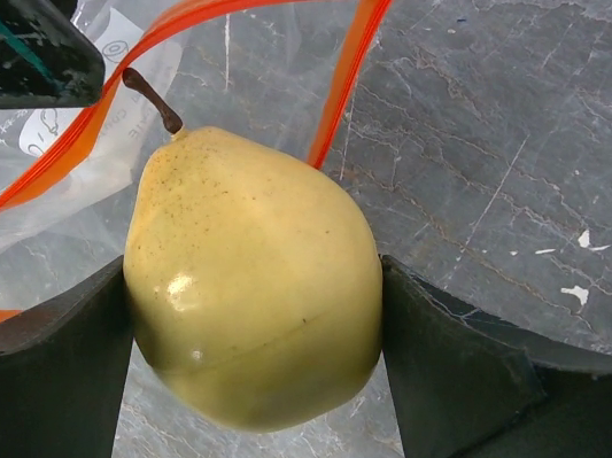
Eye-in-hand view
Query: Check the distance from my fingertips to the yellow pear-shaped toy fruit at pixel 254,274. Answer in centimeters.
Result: 4.7 cm
